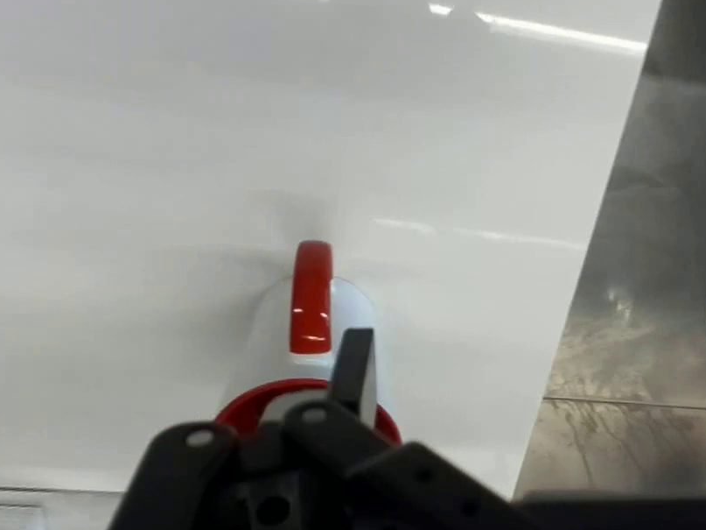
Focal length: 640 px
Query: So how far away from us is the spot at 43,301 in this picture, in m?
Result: 0.389
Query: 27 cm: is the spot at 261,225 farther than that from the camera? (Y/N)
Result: Y
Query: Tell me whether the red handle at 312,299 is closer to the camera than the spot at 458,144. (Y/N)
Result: Y
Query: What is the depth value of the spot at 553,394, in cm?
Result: 62.5
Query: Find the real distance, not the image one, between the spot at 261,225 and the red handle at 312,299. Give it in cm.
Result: 10.3
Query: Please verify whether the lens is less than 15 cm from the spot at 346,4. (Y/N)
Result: N
